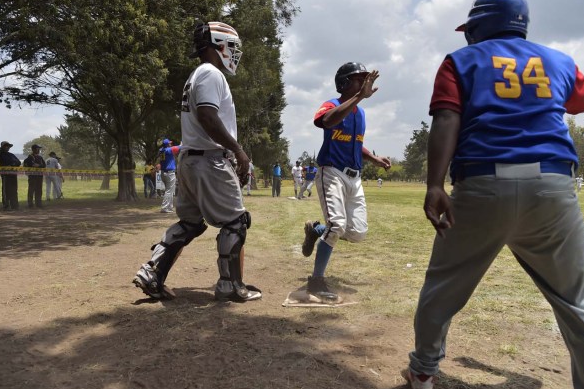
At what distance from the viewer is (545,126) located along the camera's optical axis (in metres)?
2.10

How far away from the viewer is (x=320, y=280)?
14.3 feet

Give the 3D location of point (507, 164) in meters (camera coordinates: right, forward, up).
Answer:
(0.95, 2.04, 0.13)

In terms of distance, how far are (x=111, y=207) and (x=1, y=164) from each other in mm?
3717

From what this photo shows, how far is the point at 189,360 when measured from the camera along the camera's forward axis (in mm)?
2730

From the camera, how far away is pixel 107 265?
5632 millimetres

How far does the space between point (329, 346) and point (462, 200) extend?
4.74ft

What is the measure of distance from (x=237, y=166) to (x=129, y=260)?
113 inches

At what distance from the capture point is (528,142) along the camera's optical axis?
2.07 metres

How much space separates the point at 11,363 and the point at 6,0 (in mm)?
10448

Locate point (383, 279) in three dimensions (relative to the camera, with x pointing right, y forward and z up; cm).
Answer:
(103, 517, -96)

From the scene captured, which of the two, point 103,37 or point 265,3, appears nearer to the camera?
point 103,37

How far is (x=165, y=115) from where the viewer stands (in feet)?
73.7

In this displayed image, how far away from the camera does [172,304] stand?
3933mm

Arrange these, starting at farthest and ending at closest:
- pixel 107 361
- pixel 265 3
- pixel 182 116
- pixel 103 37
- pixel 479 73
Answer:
pixel 265 3 → pixel 103 37 → pixel 182 116 → pixel 107 361 → pixel 479 73

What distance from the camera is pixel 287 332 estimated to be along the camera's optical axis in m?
3.29

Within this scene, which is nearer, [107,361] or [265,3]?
[107,361]

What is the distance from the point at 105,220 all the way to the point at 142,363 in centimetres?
947

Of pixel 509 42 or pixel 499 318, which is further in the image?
pixel 499 318

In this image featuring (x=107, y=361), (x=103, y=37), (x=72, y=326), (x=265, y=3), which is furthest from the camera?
(x=265, y=3)

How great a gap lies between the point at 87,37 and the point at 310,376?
378 inches

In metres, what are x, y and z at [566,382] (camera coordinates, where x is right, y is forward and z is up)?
(1.59, 2.65, -1.09)

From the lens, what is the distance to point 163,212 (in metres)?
13.7
